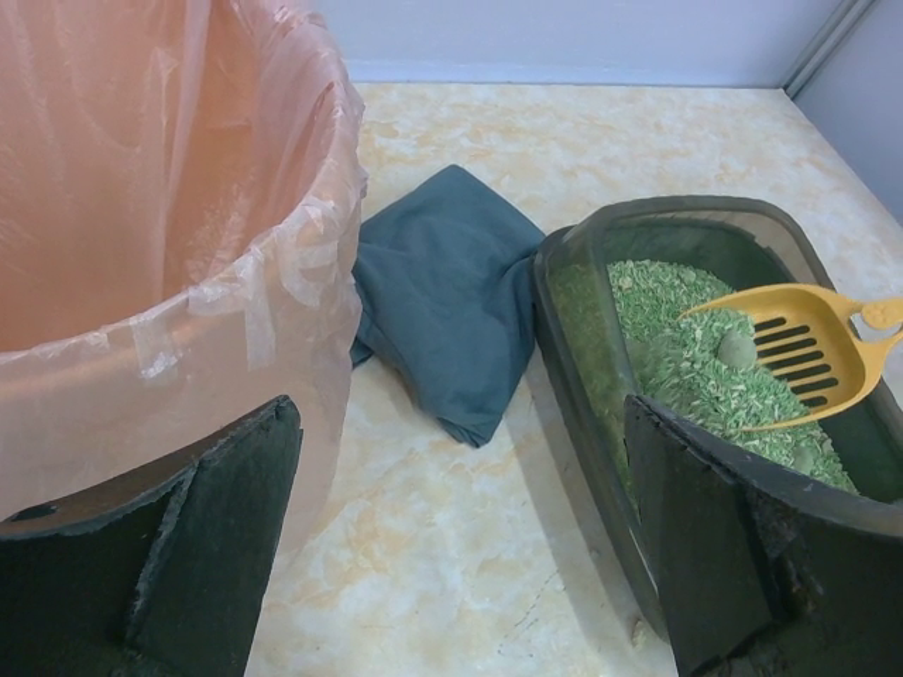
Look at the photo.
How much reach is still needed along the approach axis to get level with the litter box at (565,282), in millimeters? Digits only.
218

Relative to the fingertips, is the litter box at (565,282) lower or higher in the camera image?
higher

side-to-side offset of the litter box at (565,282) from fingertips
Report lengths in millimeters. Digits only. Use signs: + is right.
77

